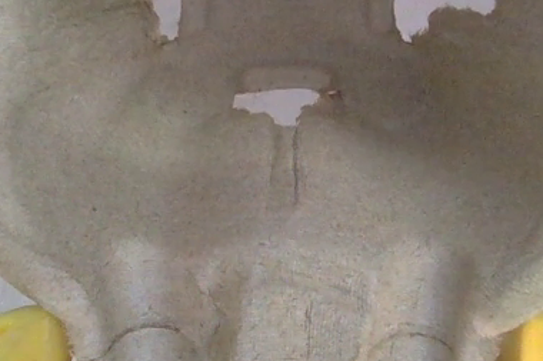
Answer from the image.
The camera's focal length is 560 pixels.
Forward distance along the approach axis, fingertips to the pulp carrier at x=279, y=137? Approx. 1.7 cm.
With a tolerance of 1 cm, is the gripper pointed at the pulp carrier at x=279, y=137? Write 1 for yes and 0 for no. 0
